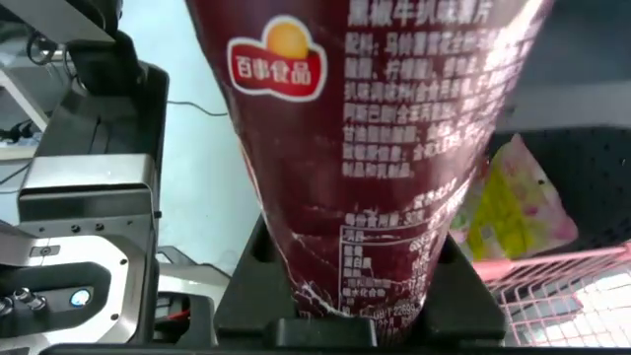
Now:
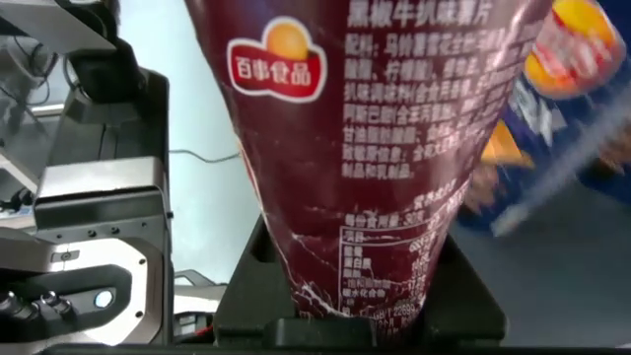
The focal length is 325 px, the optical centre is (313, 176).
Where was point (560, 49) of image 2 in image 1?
out of view
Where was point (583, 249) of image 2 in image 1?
[615, 15]
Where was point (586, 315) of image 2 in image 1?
[617, 48]
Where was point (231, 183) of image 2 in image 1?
[232, 135]
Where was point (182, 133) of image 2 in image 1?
[189, 85]
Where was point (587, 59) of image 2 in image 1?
out of view
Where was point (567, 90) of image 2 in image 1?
out of view
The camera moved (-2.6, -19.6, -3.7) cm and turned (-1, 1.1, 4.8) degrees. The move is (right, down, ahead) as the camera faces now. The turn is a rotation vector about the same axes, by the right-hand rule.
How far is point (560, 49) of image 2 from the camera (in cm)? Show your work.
Same point in image 1: out of view, so can't triangulate
Depth ≈ 15.6 cm
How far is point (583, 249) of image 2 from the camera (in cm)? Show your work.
Same point in image 1: (615, 15)
Lens distortion: small
Corrected for the turn = (615, 15) rotated by (1, -1.1, -4.8) degrees = (592, -14)
Disparity in y = -14 - 249 = -263 px
Pixels from centre = -14 - 176 = -190 px
Depth = (focal length · move down - pixels from centre · move ahead) / disparity = (325 · (-19.6) - (-190) · (-3.7)) / (-263) = (-6370 - 703) / (-263) = -7073 / (-263) = 26.9 cm
